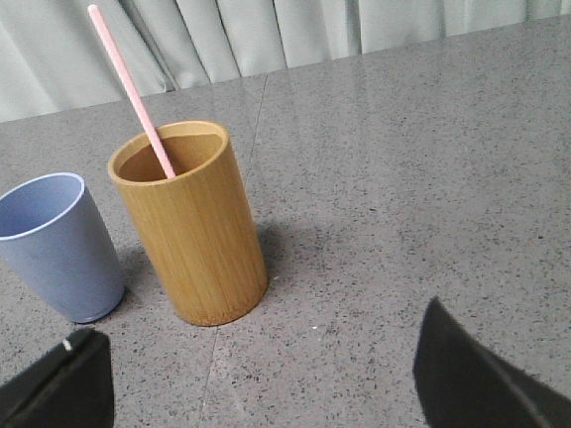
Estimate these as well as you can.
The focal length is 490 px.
Imagine a barrier running down the left edge of the frame. Which would be nearer to it sideways, the bamboo cup at pixel [190, 217] or the blue cup at pixel [46, 227]?
1: the bamboo cup 2: the blue cup
2
To centre the blue cup at pixel [46, 227], which direction would be counterproductive to pan, right or left?
1: right 2: left
1
Would tapping the bamboo cup at pixel [190, 217] from the right move it closer to the middle of the image?
1: no 2: yes
1
